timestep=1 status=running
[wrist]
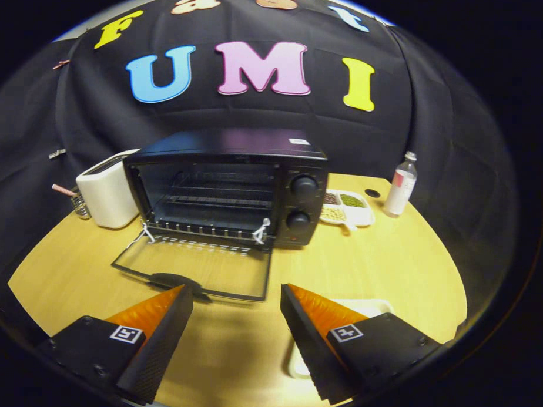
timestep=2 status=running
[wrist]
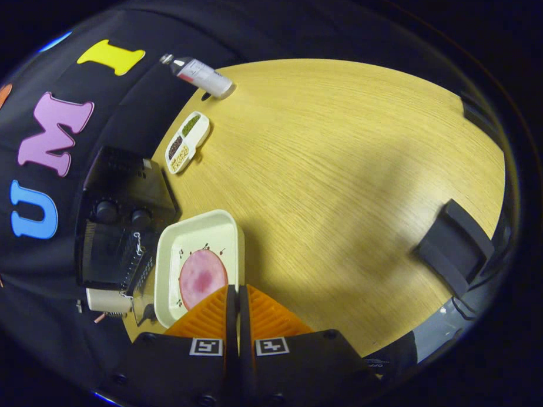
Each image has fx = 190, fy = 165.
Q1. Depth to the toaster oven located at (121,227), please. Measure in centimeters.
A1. approximately 26.4 cm

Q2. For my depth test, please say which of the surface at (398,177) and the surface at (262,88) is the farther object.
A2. the surface at (262,88)

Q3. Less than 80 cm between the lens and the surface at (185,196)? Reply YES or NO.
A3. YES

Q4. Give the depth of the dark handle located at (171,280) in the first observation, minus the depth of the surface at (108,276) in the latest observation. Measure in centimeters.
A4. -9.1 cm

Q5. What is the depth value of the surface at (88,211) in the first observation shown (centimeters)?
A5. approximately 37.0 cm

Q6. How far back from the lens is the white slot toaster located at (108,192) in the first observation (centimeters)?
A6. approximately 29.6 cm

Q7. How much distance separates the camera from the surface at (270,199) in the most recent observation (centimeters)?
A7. approximately 23.5 cm

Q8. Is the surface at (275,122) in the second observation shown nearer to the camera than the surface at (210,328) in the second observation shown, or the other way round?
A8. the surface at (210,328) in the second observation shown

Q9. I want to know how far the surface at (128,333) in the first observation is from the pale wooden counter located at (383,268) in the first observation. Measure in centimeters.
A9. approximately 38.6 cm

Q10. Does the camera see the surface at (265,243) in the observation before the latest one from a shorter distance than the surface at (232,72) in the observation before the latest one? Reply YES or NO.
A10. YES

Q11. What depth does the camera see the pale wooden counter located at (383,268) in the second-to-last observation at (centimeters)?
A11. approximately 30.4 cm

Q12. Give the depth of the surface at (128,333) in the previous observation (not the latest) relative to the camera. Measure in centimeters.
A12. approximately 4.8 cm

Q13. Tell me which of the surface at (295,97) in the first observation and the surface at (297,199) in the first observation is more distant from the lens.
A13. the surface at (295,97) in the first observation

